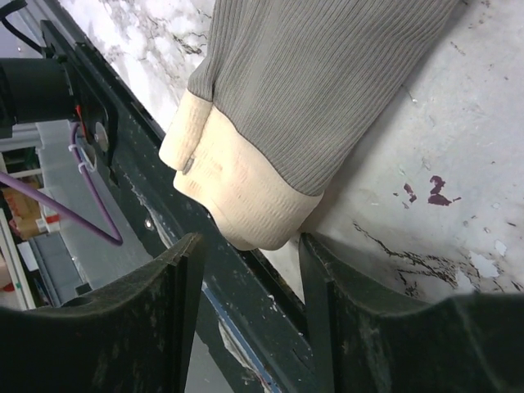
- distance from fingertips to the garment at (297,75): 7.7 cm
